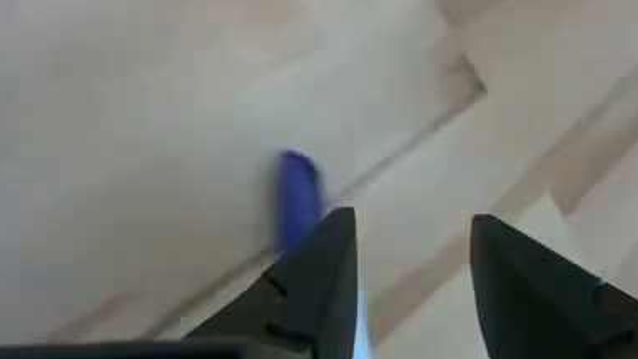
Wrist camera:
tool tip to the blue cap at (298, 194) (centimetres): 6.0
